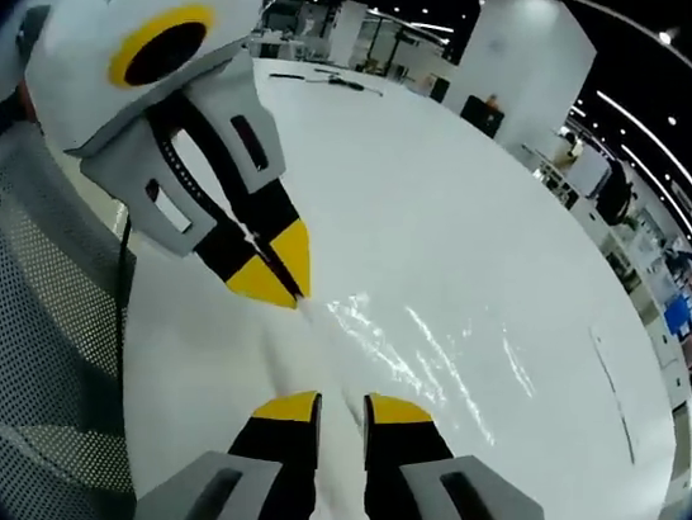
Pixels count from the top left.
Prompt: Is the spot at pixel x=512, y=102 further away from the camera than the spot at pixel x=356, y=180? (yes/no)
Response: yes

Prompt: Check whether the distance from the camera to the spot at pixel x=359, y=64 is below 10 meters. (yes/no)
Response: yes

Prompt: Depth-wise, the spot at pixel x=375, y=274 or the spot at pixel x=361, y=31: which comes first? Tell me briefly.
Response: The spot at pixel x=375, y=274.

Prompt: From the camera, how far is the spot at pixel x=384, y=62? Tell me briefly.
Response: Close to 4.09 meters.

Prompt: What's the straight distance from the spot at pixel x=384, y=62 over to the spot at pixel x=356, y=180? Tell me briefly.
Response: Somewhere around 5.32 meters.

Prompt: How far into the scene is the spot at pixel x=526, y=258, counting from the camera? Tell me briefly.
Response: It's 0.37 meters away.

